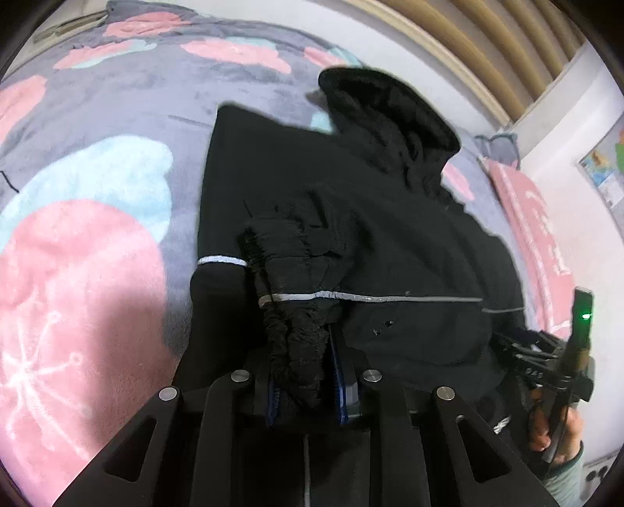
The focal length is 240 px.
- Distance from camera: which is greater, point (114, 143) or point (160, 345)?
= point (114, 143)
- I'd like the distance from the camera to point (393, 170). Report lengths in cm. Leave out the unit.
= 26.1
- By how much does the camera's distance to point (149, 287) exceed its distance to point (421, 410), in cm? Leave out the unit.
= 6.3
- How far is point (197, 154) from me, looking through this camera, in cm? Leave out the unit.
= 18.3
